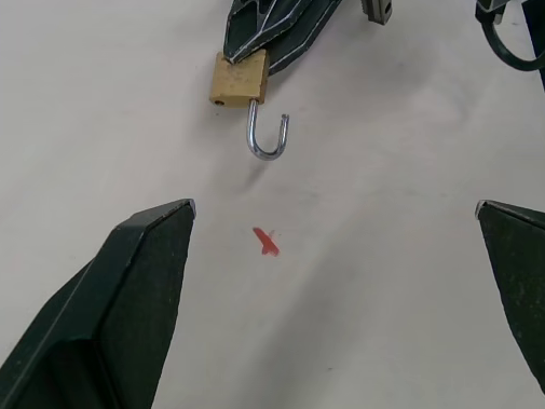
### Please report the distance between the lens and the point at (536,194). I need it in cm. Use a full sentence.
Looking through the camera, the point at (536,194) is about 21.4 cm away.

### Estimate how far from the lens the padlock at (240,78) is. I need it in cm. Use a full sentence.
The depth of the padlock at (240,78) is 16.9 cm.

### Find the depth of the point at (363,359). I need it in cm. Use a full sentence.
The distance from the camera to the point at (363,359) comes out to 17.4 cm.

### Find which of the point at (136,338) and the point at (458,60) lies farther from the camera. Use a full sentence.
In this photo, of the point at (136,338) and the point at (458,60), the more distant one is the point at (458,60).

